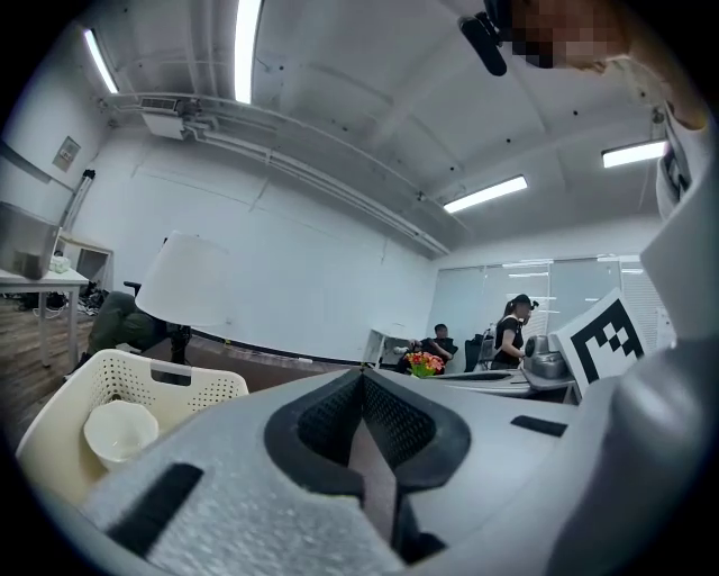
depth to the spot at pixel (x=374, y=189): 290.2 centimetres
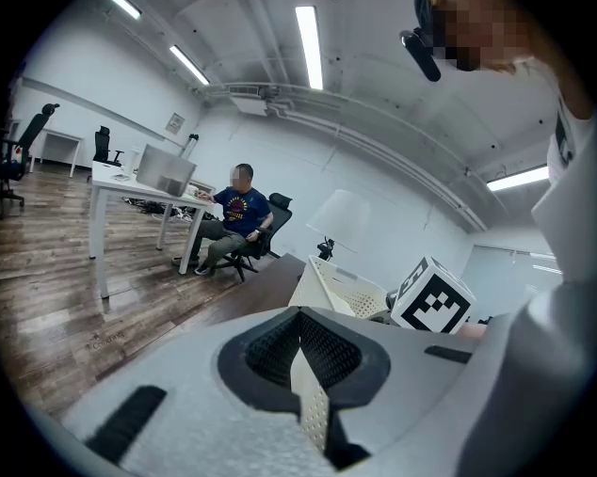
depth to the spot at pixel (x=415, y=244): 242.1 centimetres
